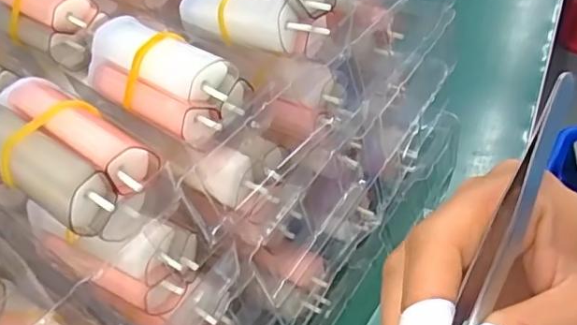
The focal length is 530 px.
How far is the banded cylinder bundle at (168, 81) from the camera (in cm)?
20.4
